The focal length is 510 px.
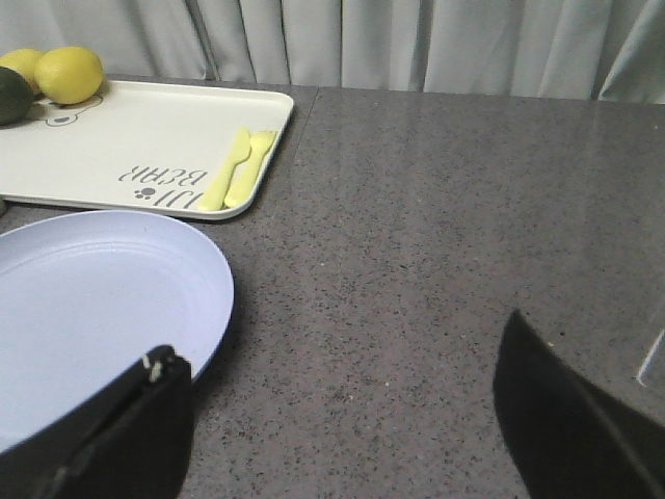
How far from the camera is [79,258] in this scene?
418 millimetres

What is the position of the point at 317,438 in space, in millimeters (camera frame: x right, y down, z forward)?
(-7, 119, 305)

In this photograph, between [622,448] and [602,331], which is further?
[602,331]

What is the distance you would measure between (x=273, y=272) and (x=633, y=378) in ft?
0.867

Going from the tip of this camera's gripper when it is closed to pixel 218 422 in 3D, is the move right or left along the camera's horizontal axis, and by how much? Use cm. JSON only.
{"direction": "left", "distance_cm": 7.0}

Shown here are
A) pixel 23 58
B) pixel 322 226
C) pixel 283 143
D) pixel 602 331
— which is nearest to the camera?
pixel 602 331

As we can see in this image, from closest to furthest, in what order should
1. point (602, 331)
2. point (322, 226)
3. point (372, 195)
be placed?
1. point (602, 331)
2. point (322, 226)
3. point (372, 195)

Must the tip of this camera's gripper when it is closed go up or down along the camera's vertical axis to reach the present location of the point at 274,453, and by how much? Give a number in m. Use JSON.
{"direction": "down", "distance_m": 0.093}

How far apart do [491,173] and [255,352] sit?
320mm

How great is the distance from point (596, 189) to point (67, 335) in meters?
0.485

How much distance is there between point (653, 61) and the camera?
63.8cm

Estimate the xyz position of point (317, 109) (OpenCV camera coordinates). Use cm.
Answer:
(-1.5, -16.2, 64.8)

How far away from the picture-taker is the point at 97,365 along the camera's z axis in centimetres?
34.4

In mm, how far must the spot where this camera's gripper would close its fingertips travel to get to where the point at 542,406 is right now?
43

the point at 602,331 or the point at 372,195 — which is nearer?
the point at 602,331

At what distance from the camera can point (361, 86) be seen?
2.306 ft

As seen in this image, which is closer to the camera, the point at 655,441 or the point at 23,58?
the point at 655,441

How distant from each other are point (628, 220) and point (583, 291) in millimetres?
117

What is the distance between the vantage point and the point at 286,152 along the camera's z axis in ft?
1.853

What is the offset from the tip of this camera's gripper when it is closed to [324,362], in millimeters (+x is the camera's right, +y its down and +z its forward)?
(-6, 53, 231)

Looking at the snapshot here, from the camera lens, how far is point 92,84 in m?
0.640

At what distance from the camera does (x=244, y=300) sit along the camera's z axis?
0.392m

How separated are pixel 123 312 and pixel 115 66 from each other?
490mm

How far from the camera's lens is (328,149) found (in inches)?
22.50

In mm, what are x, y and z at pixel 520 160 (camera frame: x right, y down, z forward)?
(205, -83, 552)

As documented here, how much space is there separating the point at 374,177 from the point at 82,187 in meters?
0.289

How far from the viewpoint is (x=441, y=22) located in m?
0.634
